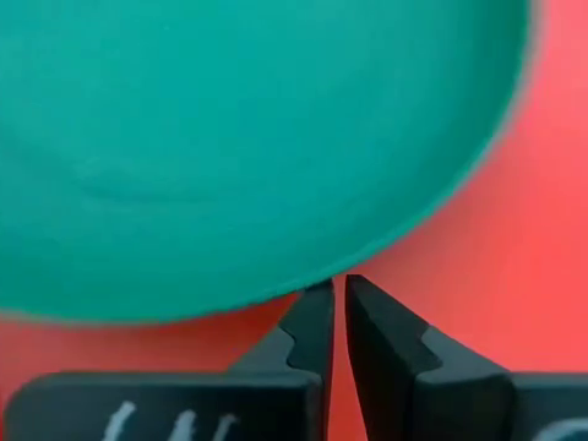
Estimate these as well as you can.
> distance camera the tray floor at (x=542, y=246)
About 0.149 metres
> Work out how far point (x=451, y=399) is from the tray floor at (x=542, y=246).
About 0.129 metres
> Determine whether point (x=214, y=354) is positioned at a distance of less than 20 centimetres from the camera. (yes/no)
Yes
